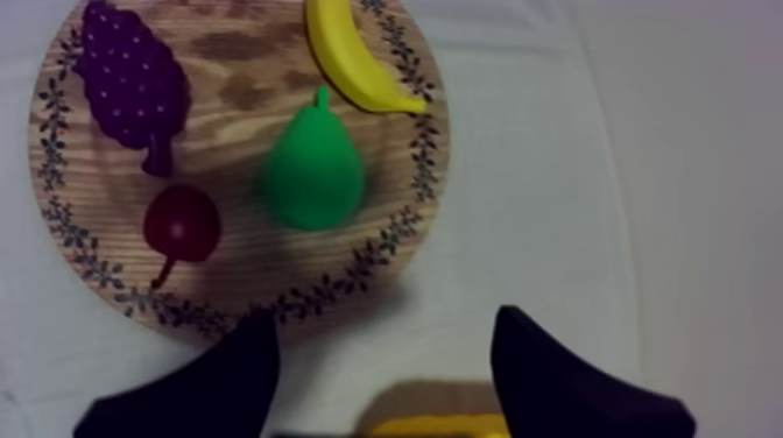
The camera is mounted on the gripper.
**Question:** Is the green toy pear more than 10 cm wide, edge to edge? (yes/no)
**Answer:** No.

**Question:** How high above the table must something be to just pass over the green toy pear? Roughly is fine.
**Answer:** Around 5 cm.

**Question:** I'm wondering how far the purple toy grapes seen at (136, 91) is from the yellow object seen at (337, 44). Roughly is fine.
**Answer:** Around 13 cm.

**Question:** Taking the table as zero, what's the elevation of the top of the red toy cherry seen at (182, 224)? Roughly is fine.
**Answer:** Around 4 cm.

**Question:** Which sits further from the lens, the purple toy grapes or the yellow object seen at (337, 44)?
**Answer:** The yellow object.

